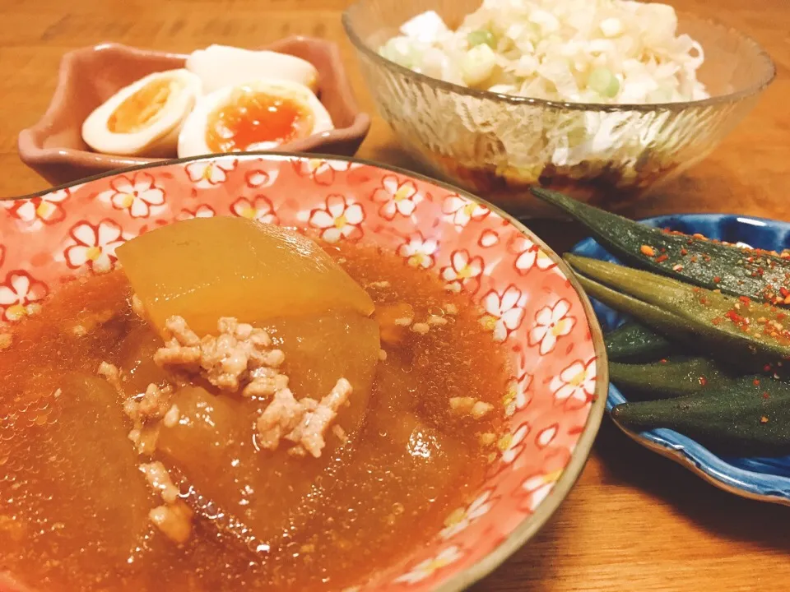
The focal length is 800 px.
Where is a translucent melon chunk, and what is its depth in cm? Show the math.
Pixel: (235, 274)
Endpoints: (119, 259), (369, 296)
Span in the image = √((369 − 119)² + (296 − 259)²) = 253 px
Actual span ≈ 5.8 cm
Distance = focal length × actual span / span in the image = 800 × 5.8 / 253 = 18.3 cm
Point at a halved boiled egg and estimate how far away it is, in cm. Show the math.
Pixel: (253, 117)
Endpoints: (182, 131), (322, 106)
Span in the image = √((322 − 182)² + (131 − 106)²) = 142 px
Actual span ≈ 5.1 cm
Distance = focal length × actual span / span in the image = 800 × 5.1 / 142 = 28.7 cm
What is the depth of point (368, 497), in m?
0.174
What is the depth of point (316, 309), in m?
0.187
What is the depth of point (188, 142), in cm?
27.8
